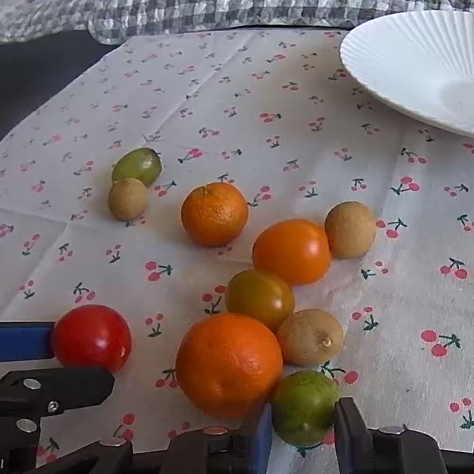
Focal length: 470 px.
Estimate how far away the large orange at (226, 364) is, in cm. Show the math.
Actual size ≈ 4.2 cm
Endpoints: (199, 408), (256, 319)
Apparent size = sqrt((256 - 199)^2 + (408 - 319)^2) = 106 px
Distance from the camera = focal length * actual size / apparent size = 470 * 4.2 / 106 = 18.6 cm
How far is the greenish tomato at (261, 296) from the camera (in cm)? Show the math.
Actual size ≈ 3.3 cm
Endpoints: (229, 281), (294, 311)
Apparent size = sqrt((294 - 229)^2 + (311 - 281)^2) = 72 px
Distance from the camera = focal length * actual size / apparent size = 470 * 3.3 / 72 = 21.5 cm
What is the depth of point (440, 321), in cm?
21.1
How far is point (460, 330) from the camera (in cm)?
20.6
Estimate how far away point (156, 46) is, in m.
0.470
